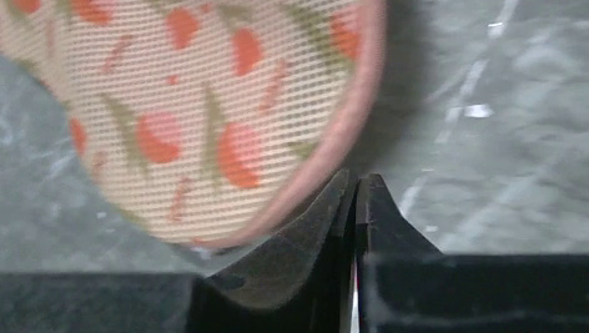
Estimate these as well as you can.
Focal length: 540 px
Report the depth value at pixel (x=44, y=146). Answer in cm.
34 centimeters.

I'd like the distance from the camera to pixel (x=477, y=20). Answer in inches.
9 inches.

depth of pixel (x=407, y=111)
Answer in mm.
237 millimeters.

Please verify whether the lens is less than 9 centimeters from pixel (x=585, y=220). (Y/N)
N.

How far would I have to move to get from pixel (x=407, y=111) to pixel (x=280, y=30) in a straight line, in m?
0.07 meters.

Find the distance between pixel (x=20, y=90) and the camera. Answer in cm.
36 centimeters.

